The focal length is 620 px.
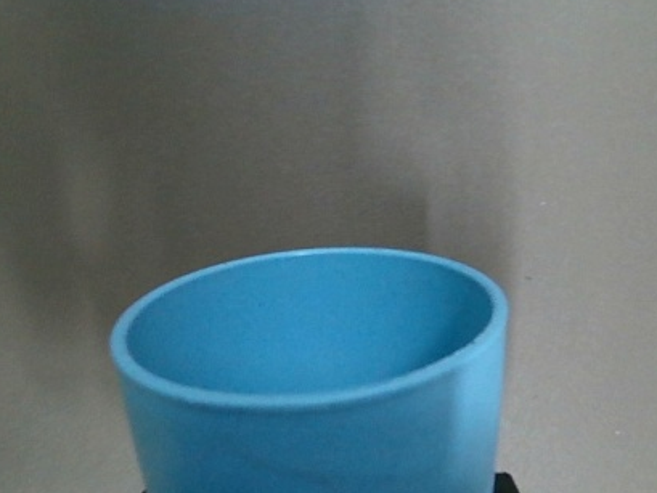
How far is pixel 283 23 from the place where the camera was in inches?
6.92

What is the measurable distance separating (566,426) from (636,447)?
25 mm

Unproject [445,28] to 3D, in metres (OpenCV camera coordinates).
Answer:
(0.033, -0.061, 0.175)

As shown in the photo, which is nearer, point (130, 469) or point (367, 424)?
point (367, 424)

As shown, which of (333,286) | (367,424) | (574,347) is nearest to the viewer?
(367,424)

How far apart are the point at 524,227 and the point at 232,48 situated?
9.8 centimetres

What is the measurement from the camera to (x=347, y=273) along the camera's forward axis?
162 mm

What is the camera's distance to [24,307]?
0.600 feet

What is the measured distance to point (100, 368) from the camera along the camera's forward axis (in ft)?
0.61

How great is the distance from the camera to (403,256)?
0.515 ft

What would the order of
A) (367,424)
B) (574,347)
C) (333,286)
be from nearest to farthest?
1. (367,424)
2. (333,286)
3. (574,347)

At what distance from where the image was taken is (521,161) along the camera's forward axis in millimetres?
179

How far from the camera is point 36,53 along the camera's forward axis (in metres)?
0.18

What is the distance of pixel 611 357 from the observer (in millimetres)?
184

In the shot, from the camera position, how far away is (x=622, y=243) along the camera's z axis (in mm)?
181

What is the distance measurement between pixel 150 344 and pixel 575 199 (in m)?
0.12

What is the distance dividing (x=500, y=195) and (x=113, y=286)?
0.12 m

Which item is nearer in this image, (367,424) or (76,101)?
(367,424)

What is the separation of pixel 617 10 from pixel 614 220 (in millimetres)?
60

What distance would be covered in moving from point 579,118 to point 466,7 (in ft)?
0.15

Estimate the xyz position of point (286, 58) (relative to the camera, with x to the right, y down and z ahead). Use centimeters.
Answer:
(-1.1, -5.2, 17.7)

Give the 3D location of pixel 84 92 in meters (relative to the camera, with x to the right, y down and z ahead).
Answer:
(-0.067, -0.042, 0.178)
